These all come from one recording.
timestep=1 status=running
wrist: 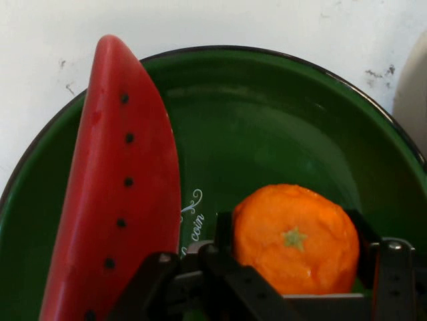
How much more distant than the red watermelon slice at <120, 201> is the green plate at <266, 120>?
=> 2.8 inches.
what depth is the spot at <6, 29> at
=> 10.9 inches.
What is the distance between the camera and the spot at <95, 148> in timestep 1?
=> 5.7 inches.
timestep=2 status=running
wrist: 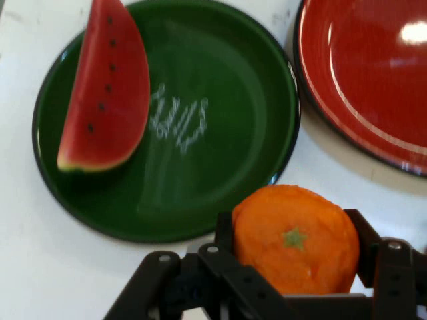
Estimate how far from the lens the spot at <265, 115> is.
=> 13.3 inches.
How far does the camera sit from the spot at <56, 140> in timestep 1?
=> 8.7 inches.
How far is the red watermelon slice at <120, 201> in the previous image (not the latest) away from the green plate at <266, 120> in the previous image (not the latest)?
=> 4.1 inches.
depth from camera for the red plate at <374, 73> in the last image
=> 13.2 inches.
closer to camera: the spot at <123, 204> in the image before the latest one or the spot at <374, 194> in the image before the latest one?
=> The spot at <123, 204> in the image before the latest one.
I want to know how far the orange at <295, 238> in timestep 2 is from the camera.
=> 5.8 inches.
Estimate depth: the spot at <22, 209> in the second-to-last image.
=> 8.4 inches.
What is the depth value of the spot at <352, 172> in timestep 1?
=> 8.4 inches.
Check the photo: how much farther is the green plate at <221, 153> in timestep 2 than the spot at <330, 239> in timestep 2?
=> 7.6 inches.
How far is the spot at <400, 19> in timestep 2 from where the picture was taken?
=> 13.7 inches.
